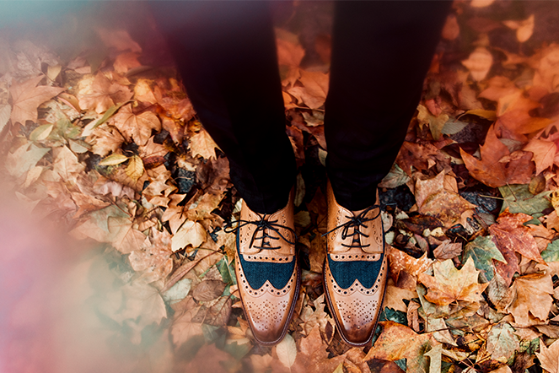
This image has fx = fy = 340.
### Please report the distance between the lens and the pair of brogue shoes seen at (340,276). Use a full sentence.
The pair of brogue shoes seen at (340,276) is at a depth of 0.557 m.

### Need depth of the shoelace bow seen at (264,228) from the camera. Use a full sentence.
The depth of the shoelace bow seen at (264,228) is 0.549 m.

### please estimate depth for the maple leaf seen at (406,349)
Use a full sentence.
The maple leaf seen at (406,349) is at a depth of 0.557 m.

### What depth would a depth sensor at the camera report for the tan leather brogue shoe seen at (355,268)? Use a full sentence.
In camera coordinates, the tan leather brogue shoe seen at (355,268) has a depth of 0.555 m.

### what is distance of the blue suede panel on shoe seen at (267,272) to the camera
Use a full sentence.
The blue suede panel on shoe seen at (267,272) sits 0.558 m from the camera.

